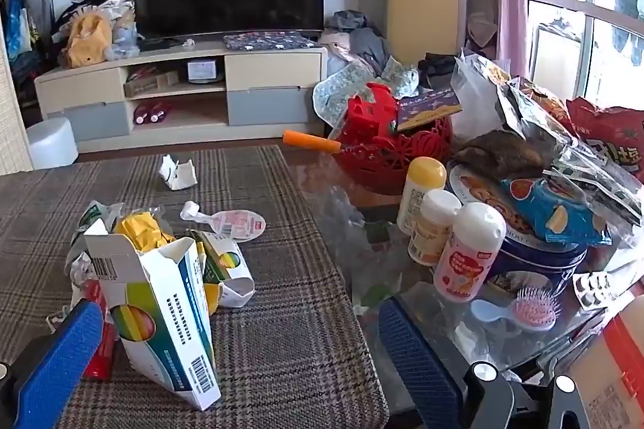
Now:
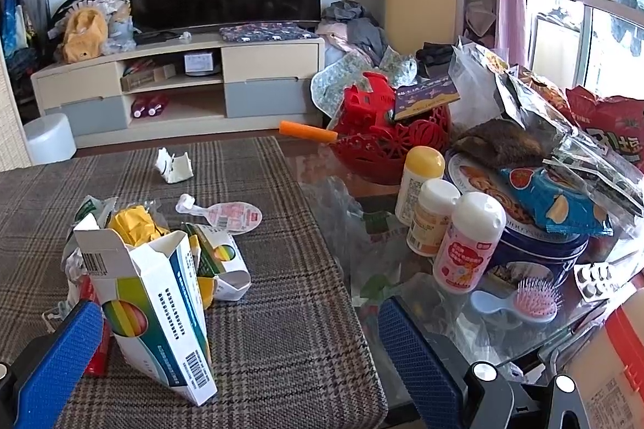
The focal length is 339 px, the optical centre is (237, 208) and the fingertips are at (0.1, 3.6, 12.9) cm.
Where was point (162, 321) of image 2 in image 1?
[170, 326]
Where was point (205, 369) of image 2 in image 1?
[210, 374]
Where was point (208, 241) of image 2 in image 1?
[213, 248]
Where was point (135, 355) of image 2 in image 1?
[141, 359]
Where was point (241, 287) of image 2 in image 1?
[245, 294]
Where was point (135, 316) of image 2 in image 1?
[143, 320]
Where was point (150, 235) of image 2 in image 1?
[156, 242]
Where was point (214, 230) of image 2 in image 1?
[219, 238]
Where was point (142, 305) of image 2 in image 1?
[150, 310]
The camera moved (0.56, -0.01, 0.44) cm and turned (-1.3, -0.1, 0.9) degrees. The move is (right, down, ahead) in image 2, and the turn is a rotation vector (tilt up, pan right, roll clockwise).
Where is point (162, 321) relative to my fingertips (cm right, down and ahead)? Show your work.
Same point in image 1: (170, 326)
Lens distortion: small
Without the rotation = (170, 326) rotated by (1.3, 0.1, -0.9) degrees = (173, 318)
Parallax in x = 173 - 162 = 11 px
Pixels from centre = 173 - 237 = -64 px
Depth = (focal length * move right - pixels from centre * move ahead) / parallax = (339 * 0.56 - (-64) * 0.44) / 11 = (189.84 - (-28.16)) / 11 = 218 / 11 = 19.8 cm
Right of the camera ~ -4.6 cm
Down from the camera ~ 7.0 cm
From the fingertips = (right, down, depth) - fingertips = (-4.6, 7.0, 19.8) - (0.1, 3.6, 12.9) = (-4.7, 3.4, 6.9) cm
Is that point where the fingertips would close? no
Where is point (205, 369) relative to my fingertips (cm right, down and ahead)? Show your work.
Same point in image 1: (210, 374)
Lens distortion: too large to triangulate
Depth ~ 23.5 cm
Right of the camera ~ -2.4 cm
Down from the camera ~ 12.2 cm
From the fingertips = (right, down, depth) - fingertips = (-2.4, 12.2, 23.5) - (0.1, 3.6, 12.9) = (-2.5, 8.6, 10.6) cm
Is that point where the fingertips would close? no
